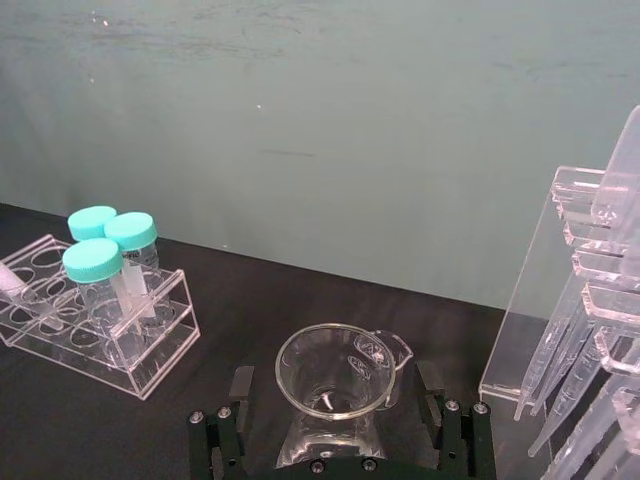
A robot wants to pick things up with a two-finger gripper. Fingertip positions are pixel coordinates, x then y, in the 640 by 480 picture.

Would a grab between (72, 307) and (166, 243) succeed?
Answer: Yes

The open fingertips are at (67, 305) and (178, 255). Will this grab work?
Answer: Yes

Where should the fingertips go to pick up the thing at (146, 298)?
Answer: [[55, 298], [162, 238]]

